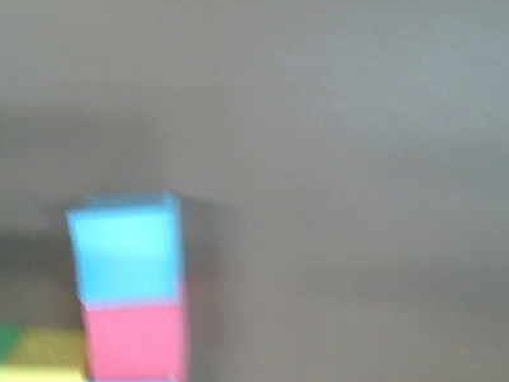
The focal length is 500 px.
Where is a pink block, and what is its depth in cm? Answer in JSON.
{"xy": [136, 342], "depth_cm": 32.2}
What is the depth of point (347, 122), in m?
0.350
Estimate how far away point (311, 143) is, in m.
0.353
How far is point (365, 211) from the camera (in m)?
0.365
